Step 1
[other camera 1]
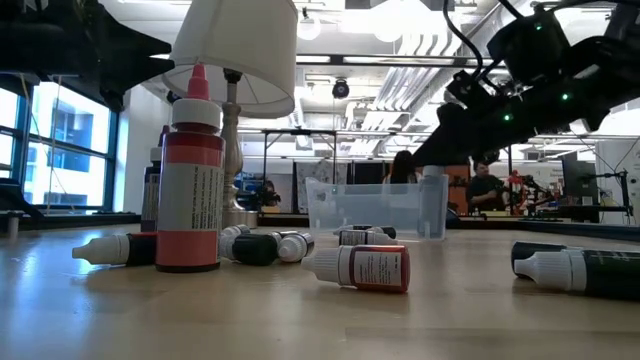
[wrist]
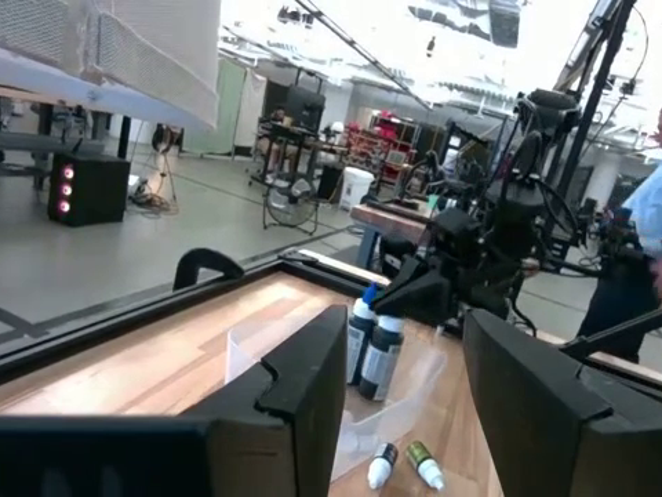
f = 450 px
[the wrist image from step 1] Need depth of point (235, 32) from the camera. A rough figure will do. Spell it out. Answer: five hundred eighty-five centimetres
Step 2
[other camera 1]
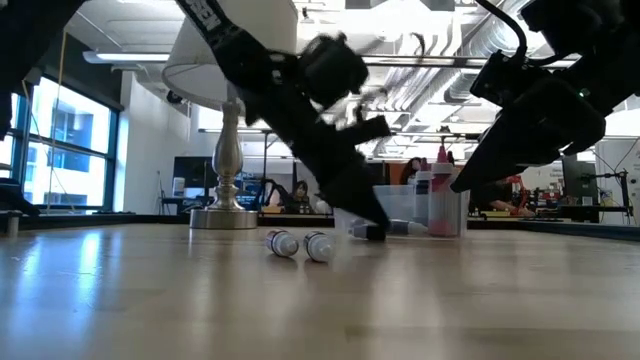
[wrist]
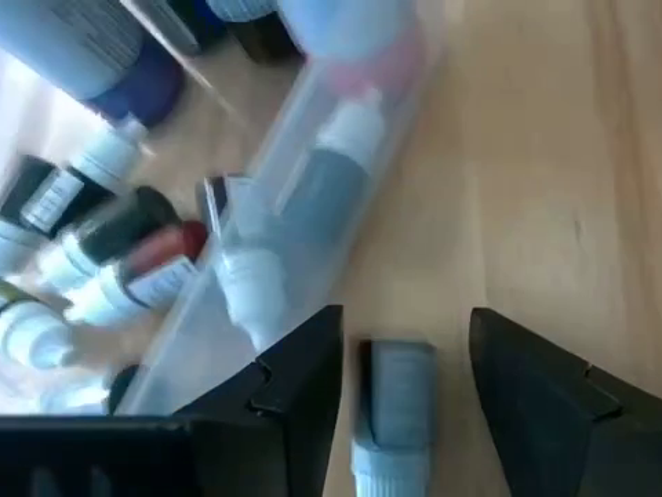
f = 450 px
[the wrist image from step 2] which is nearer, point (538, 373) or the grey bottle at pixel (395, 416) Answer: point (538, 373)
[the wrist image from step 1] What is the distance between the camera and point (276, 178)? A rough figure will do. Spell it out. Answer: five hundred fifty-three centimetres
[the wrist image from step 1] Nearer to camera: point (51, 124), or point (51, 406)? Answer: point (51, 406)
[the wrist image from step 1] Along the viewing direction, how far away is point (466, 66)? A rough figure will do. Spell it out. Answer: five hundred nine centimetres
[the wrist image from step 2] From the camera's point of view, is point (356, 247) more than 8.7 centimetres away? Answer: yes
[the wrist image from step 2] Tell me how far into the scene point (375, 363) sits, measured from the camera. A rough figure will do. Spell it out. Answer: eleven centimetres
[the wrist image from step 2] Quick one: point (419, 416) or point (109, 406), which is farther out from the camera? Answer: point (109, 406)
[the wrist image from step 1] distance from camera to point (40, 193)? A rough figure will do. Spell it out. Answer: four hundred thirty-nine centimetres
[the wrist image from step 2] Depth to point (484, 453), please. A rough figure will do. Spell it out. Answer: ten centimetres
